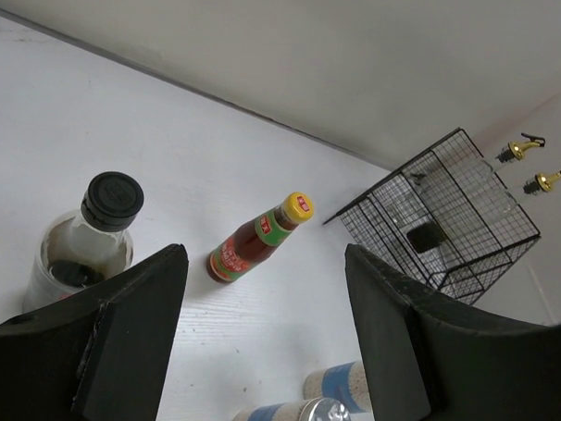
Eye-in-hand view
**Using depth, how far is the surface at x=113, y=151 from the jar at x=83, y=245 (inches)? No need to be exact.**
It comes to 12 inches.

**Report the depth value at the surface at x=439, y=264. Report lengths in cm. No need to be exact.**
Depth: 86 centimetres.

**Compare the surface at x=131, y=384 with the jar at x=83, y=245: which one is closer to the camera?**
The surface at x=131, y=384 is nearer the lens.

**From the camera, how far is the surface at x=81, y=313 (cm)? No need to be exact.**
It's roughly 8 centimetres from the lens.

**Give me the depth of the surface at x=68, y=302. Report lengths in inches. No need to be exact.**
Close to 3 inches.

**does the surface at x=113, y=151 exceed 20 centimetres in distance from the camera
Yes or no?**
yes

